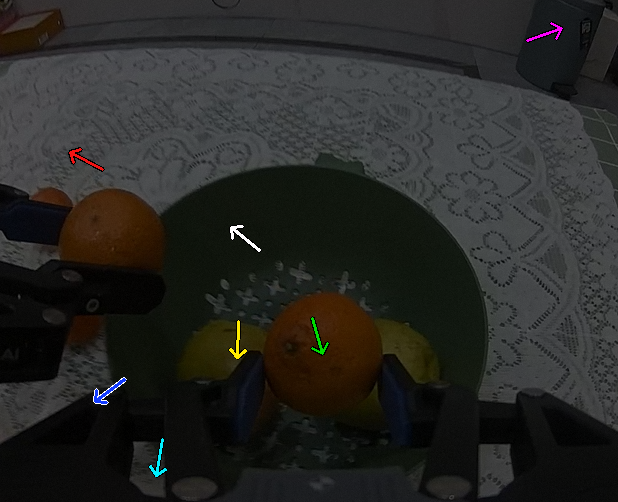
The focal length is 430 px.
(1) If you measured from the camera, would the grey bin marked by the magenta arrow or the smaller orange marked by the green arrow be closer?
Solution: The nearer one is the smaller orange.
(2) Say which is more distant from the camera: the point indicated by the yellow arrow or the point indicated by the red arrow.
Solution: The point indicated by the red arrow sits farther back.
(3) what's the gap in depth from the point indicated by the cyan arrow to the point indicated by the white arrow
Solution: 56 millimeters farther.
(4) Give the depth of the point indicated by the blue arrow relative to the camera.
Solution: Roughly 84 millimeters.
